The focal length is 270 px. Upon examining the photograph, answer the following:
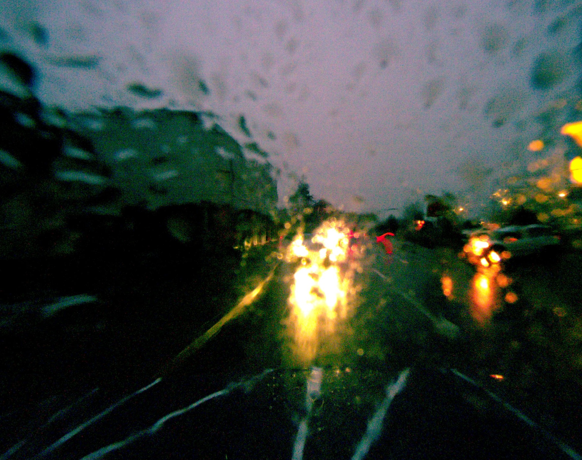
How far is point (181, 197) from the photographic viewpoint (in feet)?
55.4

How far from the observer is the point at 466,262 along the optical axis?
1195cm

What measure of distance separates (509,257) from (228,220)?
17.8 meters

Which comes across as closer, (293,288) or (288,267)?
(293,288)

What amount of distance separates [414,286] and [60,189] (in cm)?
1110

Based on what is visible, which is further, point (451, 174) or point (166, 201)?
point (451, 174)

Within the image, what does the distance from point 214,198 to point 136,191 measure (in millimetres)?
4366

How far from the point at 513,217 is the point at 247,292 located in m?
23.8

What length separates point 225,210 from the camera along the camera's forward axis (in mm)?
20557

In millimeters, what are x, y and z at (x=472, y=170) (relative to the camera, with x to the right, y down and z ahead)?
(12825, -4206, 17595)

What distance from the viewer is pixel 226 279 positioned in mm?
9810

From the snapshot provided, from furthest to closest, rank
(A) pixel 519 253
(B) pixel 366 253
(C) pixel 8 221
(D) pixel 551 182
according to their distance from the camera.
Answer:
1. (B) pixel 366 253
2. (D) pixel 551 182
3. (A) pixel 519 253
4. (C) pixel 8 221

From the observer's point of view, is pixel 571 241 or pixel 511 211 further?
pixel 511 211

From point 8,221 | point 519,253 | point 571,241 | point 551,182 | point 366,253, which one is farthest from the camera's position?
point 366,253

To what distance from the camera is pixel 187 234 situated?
2007 centimetres

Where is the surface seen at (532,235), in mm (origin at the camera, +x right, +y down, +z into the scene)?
(11012, 239, 11022)

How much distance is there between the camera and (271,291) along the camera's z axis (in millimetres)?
7848

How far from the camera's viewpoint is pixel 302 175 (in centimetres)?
6249

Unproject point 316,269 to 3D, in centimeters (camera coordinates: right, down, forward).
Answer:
(141, 207, 1385)

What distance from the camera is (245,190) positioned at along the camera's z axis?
25008 millimetres

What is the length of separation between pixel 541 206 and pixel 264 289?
22359 mm

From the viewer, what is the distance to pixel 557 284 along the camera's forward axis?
729 cm

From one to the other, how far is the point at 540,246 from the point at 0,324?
17.2 m
